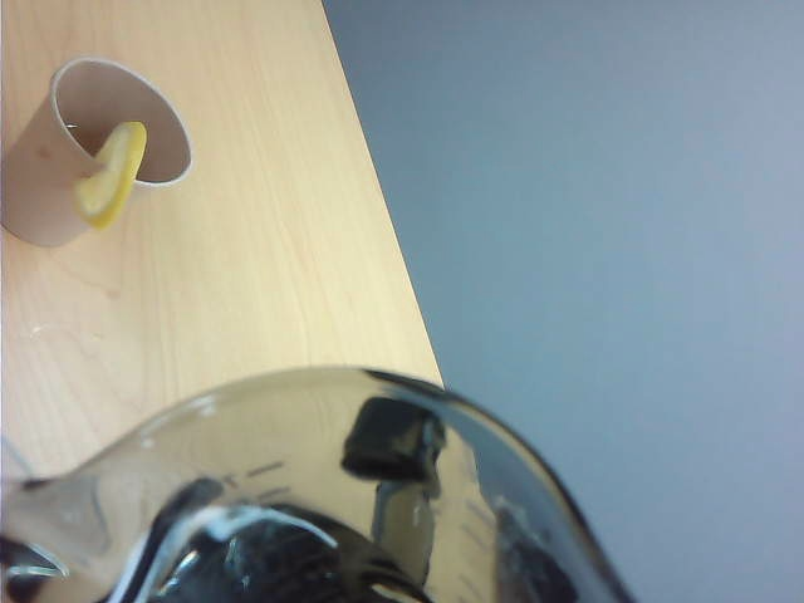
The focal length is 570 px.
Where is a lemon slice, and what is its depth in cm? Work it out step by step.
Position in the image: (102, 194)
Opposite edges: (83, 218), (145, 129)
Span in pixels = √((145 - 83)² + (218 - 129)²) = 108 px
True span ≈ 5.0 cm
Depth = focal length · true span / span in pixels = 570 · 5.0 / 108 = 26.4 cm
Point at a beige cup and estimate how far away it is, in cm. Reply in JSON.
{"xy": [96, 94], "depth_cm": 30.7}
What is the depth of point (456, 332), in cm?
65.5
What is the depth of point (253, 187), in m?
0.508
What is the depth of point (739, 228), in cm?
52.4
